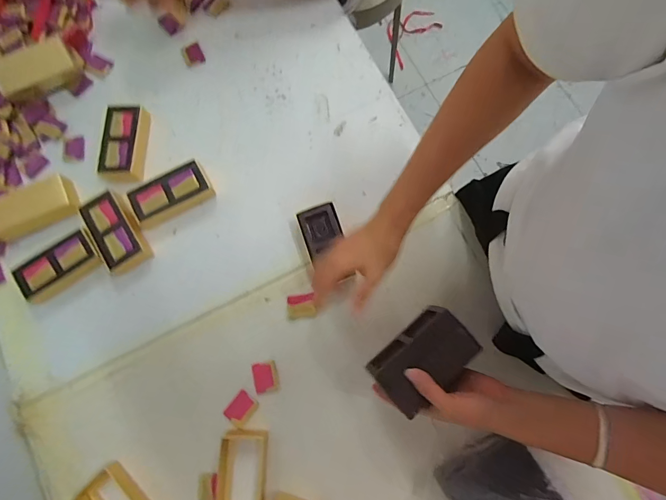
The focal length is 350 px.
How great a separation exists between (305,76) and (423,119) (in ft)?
2.621

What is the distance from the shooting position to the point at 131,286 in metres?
0.511

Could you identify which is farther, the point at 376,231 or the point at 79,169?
the point at 79,169

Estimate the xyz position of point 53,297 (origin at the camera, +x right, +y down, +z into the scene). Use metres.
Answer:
(-0.392, 0.067, 0.497)

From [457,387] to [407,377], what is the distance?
0.177 ft

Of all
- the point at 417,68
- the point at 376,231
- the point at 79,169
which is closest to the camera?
the point at 376,231

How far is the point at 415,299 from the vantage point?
521 mm

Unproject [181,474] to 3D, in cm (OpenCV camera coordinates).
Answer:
(-20.2, 29.8, 47.2)

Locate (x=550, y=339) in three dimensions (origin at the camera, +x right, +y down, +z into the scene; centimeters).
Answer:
(19.7, 8.1, 32.1)

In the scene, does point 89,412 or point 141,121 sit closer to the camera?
point 89,412

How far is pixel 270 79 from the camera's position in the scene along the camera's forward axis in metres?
0.586

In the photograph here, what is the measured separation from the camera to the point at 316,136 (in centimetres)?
55.9

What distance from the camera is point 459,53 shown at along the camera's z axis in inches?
54.52

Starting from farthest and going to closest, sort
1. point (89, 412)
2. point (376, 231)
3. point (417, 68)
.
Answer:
point (417, 68) → point (89, 412) → point (376, 231)

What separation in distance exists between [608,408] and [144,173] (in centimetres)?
63.8

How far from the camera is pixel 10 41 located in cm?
57.4

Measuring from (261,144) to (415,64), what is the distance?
1.092m

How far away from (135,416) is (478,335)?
493 millimetres

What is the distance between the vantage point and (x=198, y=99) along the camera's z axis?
57.5cm

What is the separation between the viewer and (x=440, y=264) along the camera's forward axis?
52.9 cm

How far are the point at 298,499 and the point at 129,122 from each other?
58.7 cm

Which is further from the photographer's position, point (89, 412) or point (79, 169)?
point (79, 169)

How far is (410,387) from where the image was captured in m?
0.367
